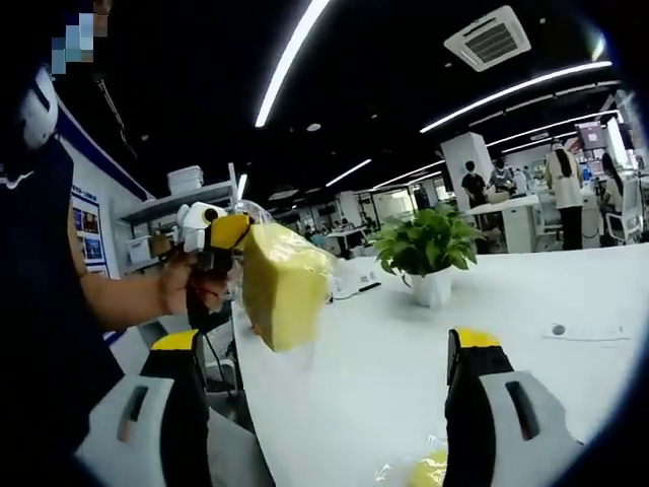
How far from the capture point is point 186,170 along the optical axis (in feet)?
6.184

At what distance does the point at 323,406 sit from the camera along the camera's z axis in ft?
1.139

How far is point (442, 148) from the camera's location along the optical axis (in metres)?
4.740

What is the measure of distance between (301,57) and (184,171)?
1747mm

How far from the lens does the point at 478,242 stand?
10.331 ft

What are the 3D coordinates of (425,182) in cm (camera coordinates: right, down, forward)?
(275.4, -160.0, 535.5)

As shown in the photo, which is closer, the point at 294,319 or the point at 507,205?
the point at 294,319

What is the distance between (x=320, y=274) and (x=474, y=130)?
20.497ft

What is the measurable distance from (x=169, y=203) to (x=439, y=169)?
601.9 cm

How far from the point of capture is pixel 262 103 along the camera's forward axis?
2050mm

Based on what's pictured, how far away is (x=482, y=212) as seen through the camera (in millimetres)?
2642

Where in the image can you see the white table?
(527, 304)

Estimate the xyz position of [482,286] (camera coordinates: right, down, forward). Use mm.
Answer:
(565, 171, 611)

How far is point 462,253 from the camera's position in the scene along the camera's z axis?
1.881 ft

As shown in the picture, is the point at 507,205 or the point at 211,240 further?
the point at 507,205

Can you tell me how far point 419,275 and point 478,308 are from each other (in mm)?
226

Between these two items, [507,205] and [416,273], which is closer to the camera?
[416,273]

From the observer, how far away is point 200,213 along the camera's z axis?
25.4 cm
